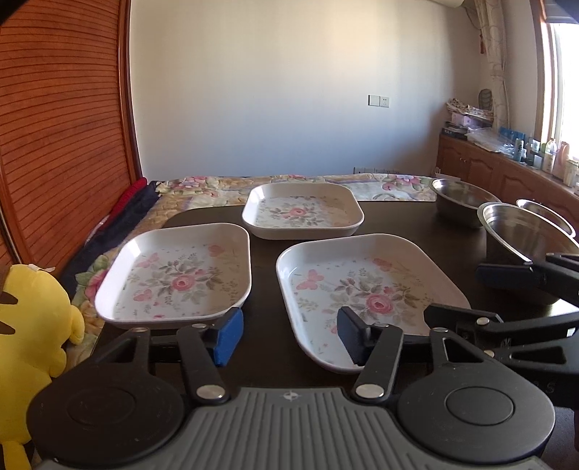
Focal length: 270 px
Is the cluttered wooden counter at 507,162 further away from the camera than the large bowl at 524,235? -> Yes.
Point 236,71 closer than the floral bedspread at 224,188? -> No.
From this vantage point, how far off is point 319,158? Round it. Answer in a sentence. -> Relative to the camera, point 319,158 sits at a depth of 196 centimetres.
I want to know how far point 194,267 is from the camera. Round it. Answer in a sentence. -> Seen from the camera, point 194,267 lies at a depth of 26 centimetres.
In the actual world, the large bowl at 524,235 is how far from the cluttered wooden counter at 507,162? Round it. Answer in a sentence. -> A string stretched from the large bowl at 524,235 to the cluttered wooden counter at 507,162 would measure 145 centimetres.
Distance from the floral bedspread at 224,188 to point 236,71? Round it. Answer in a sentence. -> Point 236,71 and the floral bedspread at 224,188 are 106 centimetres apart.
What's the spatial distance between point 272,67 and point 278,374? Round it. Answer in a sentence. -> From point 272,67 to point 278,374 it is 198 centimetres.
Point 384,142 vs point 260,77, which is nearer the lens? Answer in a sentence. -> Between point 384,142 and point 260,77, the one closer to the camera is point 260,77.
